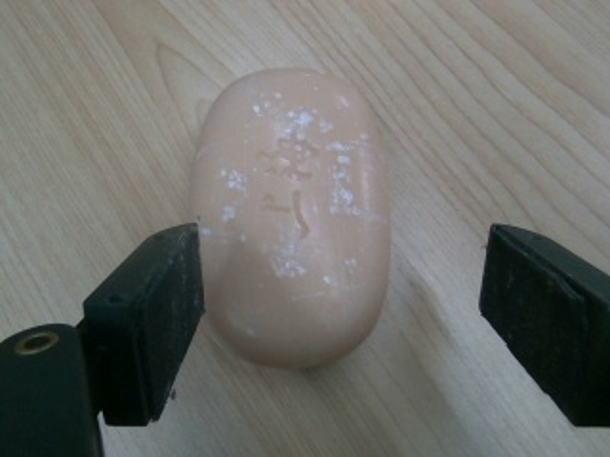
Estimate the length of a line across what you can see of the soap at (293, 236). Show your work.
Physical size: about 8.6 cm
Opposite edges: (272, 72), (311, 366)
Size in the image = sqrt((311 - 272)^2 + (366 - 72)^2) = 297 px
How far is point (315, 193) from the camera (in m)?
0.11
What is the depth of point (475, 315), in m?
0.13
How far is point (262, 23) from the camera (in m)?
0.16
